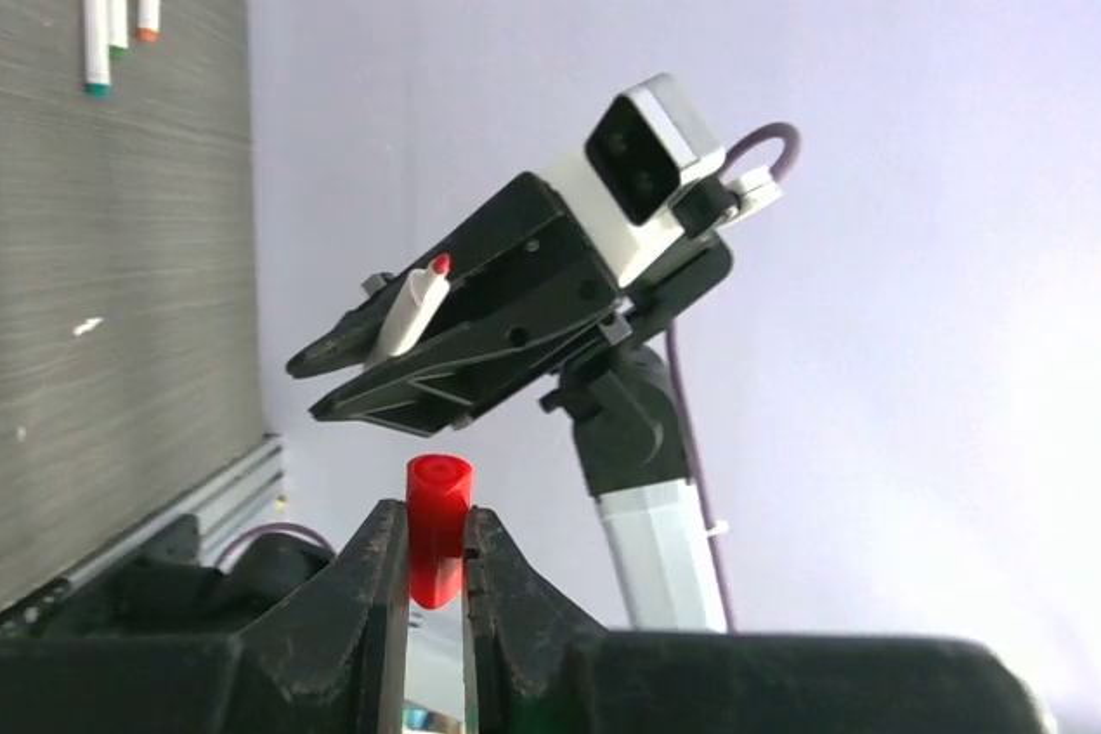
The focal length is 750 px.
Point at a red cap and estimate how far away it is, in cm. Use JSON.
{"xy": [439, 476], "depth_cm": 13.7}
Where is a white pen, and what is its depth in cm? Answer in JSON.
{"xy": [92, 59], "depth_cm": 47.1}
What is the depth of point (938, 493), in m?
0.729
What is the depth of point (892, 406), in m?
0.717
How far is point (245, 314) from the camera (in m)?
0.734
